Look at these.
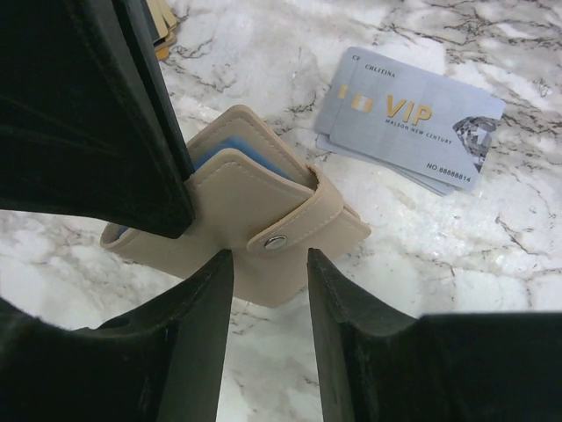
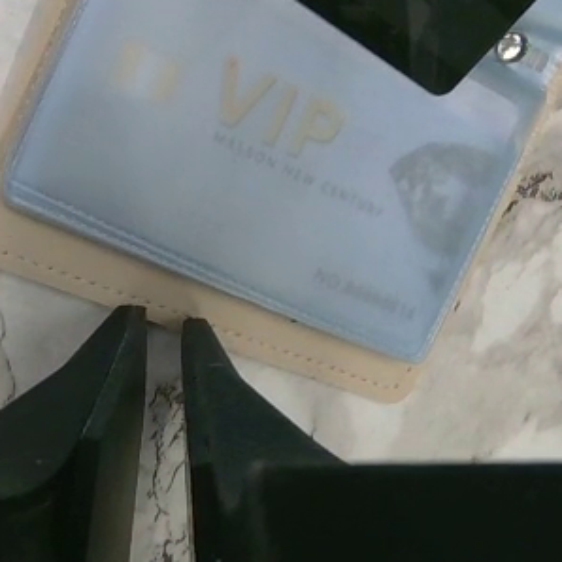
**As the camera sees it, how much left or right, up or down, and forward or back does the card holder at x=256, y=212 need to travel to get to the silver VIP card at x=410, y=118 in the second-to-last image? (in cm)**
8.3cm right, 5.4cm up, 6.9cm forward

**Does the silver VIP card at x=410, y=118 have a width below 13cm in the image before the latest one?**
yes

